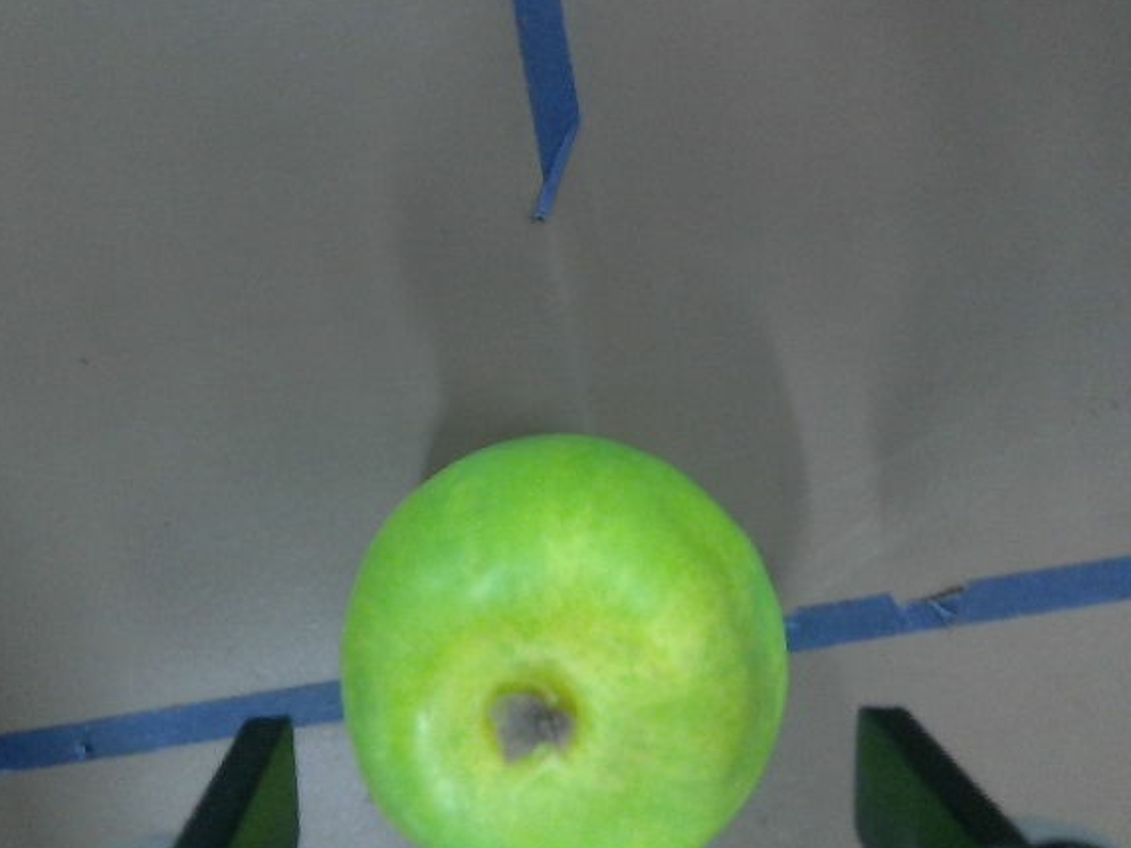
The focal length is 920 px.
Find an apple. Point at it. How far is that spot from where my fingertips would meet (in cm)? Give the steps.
Where the fingertips would meet: at (568, 732), depth ≈ 16.0 cm
Apple: at (565, 648), depth ≈ 14.2 cm
Ahead = object depth - fingertip depth = 14.2 - 16.0 = -1.8 cm
Right of the fingertips ≈ -0.2 cm
Down from the fingertips ≈ -1.9 cm
Total distance = √(ahead² + right² + down²) = √((-1.8)² + (-0.2)² + (-1.9)²) = 2.6 cm
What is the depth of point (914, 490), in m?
0.198
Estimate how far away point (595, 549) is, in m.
0.145
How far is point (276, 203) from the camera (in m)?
0.200
